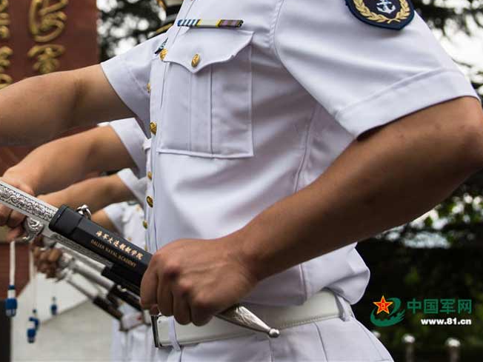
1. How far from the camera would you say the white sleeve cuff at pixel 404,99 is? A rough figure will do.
1.5 metres
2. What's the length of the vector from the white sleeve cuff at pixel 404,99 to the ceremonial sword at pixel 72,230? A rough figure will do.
0.5 metres
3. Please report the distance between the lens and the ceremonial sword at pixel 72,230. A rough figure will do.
1.7 metres
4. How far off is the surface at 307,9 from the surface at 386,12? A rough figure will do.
0.1 metres
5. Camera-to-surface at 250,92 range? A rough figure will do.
1.6 metres
